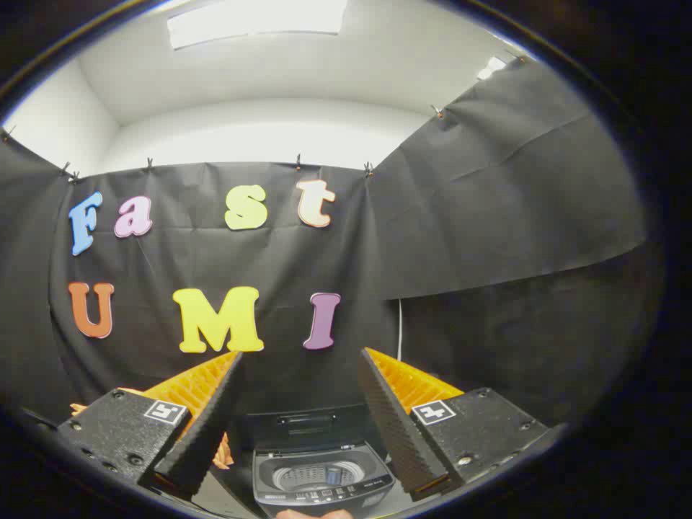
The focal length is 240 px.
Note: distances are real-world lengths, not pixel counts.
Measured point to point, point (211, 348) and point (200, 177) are 86.5 cm apart.
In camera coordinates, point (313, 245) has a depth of 100.5 cm.
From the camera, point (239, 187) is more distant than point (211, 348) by 20.8 cm.
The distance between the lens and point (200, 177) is 87.7 cm.
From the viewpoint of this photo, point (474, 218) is 64.4 cm away.
